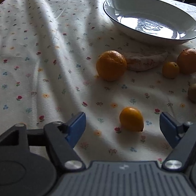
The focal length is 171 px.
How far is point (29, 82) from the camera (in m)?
0.195
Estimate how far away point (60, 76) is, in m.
0.207
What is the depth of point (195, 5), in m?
1.125
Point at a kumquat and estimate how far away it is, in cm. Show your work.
Location: (131, 119)
Edge pixels: (131, 106), (131, 132)
Size in pixels = 132 - 106 = 26 px
Physical size: about 2.6 cm
Depth = focal length * physical size / size in pixels = 171 * 2.6 / 26 = 17.1 cm
